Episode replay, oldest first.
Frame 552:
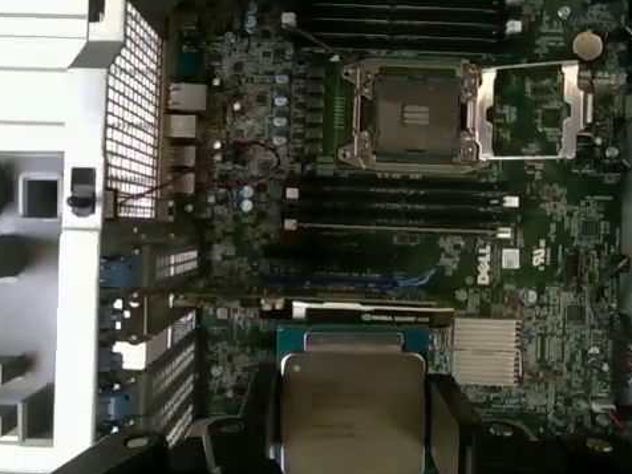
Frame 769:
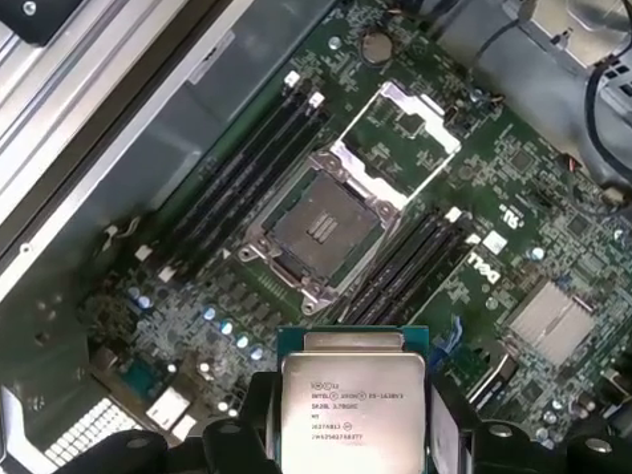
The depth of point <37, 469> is 22.1 cm.
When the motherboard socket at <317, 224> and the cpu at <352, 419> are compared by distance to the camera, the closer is the cpu.
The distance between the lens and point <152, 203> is 34.4 cm.
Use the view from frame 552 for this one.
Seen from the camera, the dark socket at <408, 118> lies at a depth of 35.2 cm.
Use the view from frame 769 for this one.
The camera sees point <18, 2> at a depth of 35.2 cm.
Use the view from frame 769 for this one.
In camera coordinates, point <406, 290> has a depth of 34.9 cm.
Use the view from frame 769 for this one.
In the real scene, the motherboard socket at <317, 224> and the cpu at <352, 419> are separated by 20.6 cm, point to point.
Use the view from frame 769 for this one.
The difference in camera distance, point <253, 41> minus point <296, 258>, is -7.6 cm.
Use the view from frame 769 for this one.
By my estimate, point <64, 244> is 26.0 cm from the camera.
